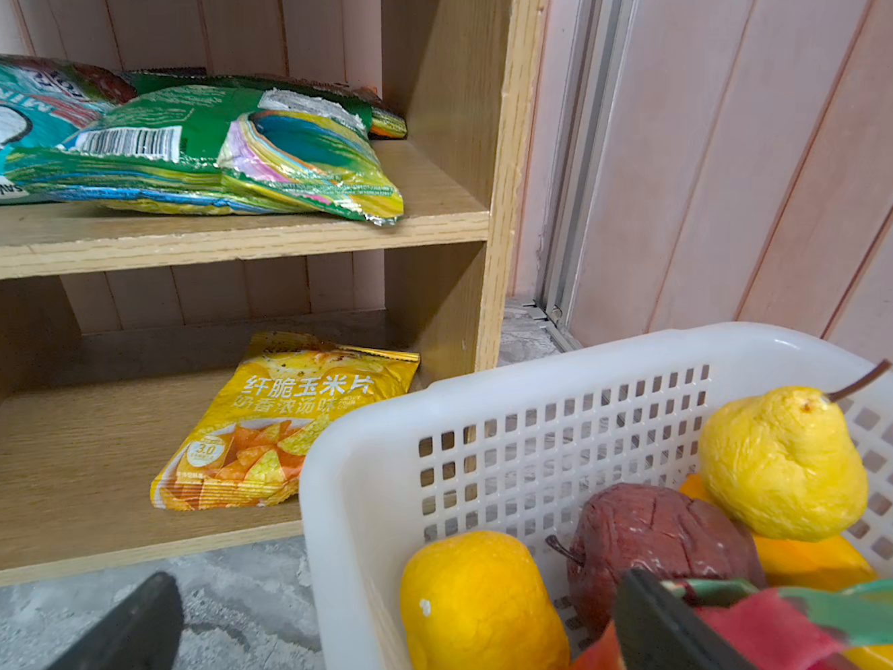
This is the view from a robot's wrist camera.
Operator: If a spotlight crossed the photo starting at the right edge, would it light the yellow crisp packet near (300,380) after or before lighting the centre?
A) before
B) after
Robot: B
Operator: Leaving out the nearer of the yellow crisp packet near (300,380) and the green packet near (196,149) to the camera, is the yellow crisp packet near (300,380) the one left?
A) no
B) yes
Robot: B
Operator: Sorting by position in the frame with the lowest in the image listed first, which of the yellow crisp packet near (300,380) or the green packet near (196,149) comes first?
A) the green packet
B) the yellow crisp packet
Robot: B
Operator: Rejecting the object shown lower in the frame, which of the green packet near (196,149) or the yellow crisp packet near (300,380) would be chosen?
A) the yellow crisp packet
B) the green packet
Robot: B
